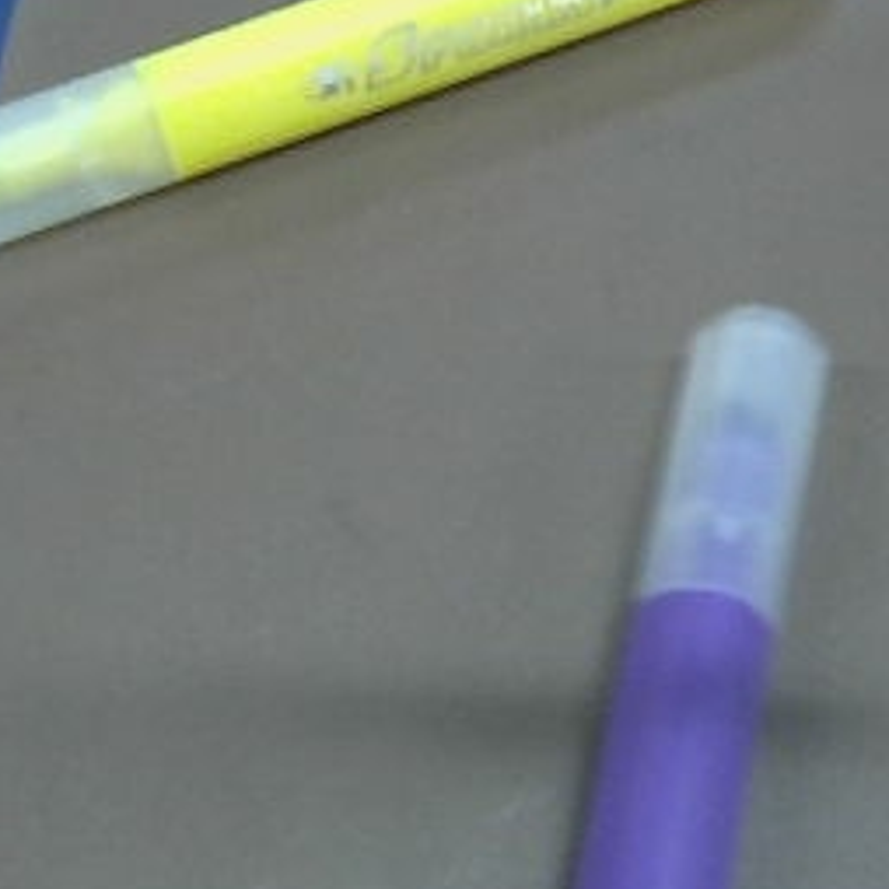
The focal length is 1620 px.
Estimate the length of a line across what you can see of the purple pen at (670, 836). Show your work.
Physical span ≈ 1.5 cm
Edge pixels: (588, 825), (734, 846)
Apparent span = √((734 − 588)² + (846 − 825)²) = 148 px
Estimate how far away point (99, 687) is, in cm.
17.7
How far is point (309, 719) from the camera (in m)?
0.176
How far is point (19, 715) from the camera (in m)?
0.176
